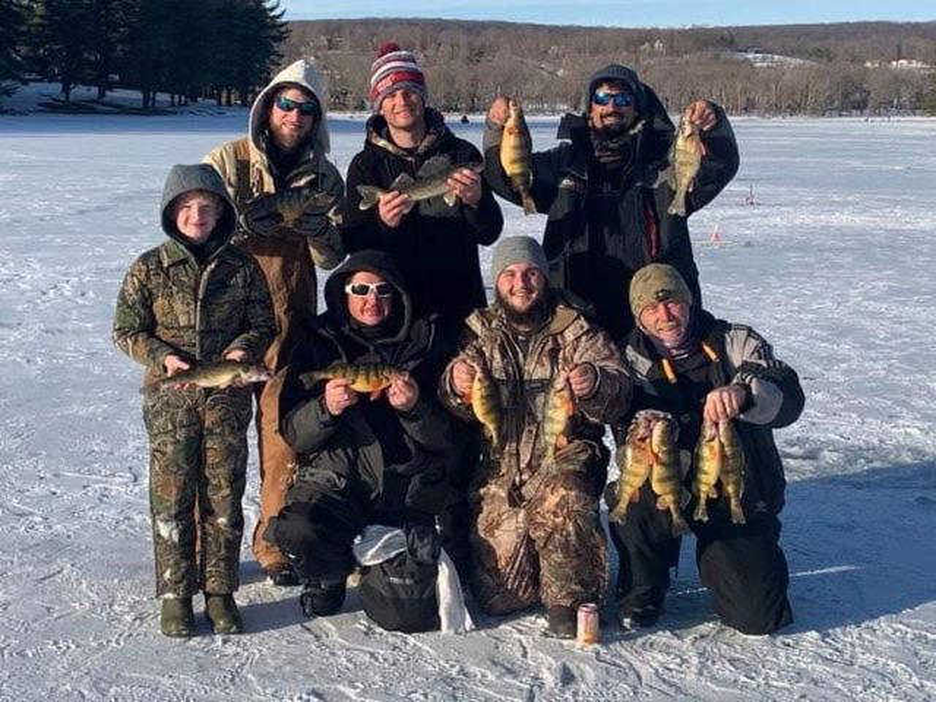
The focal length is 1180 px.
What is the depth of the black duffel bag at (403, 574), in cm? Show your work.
Endpoints: (397, 527), (398, 632)
True span ≈ 37.9 cm
Span in pixels = √((398 - 397)² + (632 - 527)²) = 105 px
Distance = focal length × true span / span in pixels = 1180 × 37.9 / 105 = 425.9 cm
